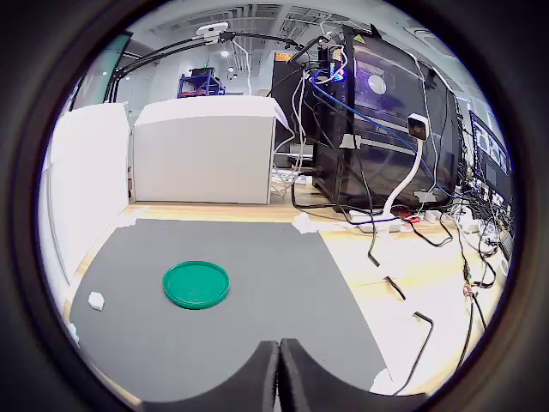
Give me the range from the camera to the point at 266,209.
51.0 cm

Give me the range from the camera to the point at 275,93.
59.3 cm

Give me the range from the camera to the point at 161,216.
44.0 cm

Give me the range from the camera to the point at 362,209.
53.1 cm

Give me the range from the camera to the point at 388,246.
38.0 cm

Give me the range from the camera to the point at 170,107.
46.5 cm

What is the distance between the camera and the point at 421,142?
40.1 cm

